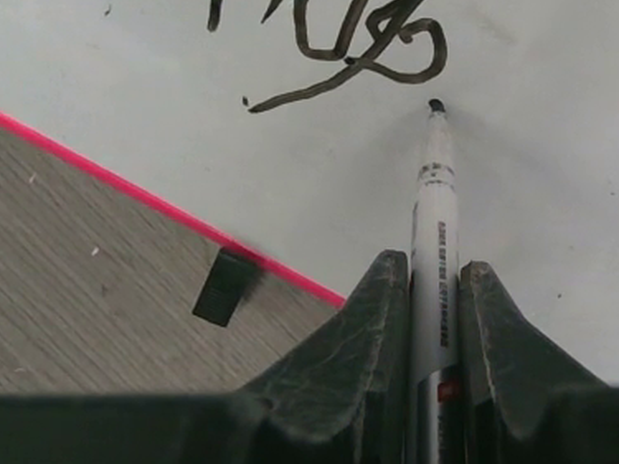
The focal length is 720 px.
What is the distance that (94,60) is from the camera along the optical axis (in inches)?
8.78

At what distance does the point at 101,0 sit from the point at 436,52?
95mm

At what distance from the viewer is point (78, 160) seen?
26.0 centimetres

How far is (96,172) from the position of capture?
0.260m

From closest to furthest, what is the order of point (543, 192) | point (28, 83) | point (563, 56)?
point (563, 56), point (543, 192), point (28, 83)

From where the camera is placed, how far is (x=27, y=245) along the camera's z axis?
11.38 inches

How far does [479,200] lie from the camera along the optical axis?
0.201 m

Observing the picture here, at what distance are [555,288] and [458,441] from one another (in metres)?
0.121

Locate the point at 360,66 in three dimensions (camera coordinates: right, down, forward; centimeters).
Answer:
(1.4, -4.4, 18.7)

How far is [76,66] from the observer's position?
0.227 meters

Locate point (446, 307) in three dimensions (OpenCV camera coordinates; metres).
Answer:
(0.024, 0.013, 0.125)

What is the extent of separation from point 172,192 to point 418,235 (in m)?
0.124

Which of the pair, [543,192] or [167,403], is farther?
[543,192]

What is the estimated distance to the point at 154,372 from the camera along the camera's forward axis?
290 millimetres

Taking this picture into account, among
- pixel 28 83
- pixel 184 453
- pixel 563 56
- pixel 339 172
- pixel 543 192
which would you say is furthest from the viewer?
pixel 28 83

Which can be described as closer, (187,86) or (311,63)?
(311,63)

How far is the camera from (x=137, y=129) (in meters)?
0.236

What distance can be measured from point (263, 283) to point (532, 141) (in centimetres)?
13.8

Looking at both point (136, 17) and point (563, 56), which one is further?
point (136, 17)

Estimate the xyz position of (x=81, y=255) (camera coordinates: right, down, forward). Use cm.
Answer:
(-8.3, 0.8, 28.9)

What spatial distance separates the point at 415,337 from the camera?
0.401 feet

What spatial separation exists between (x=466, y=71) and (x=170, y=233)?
15.1cm

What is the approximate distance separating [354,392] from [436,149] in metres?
0.093
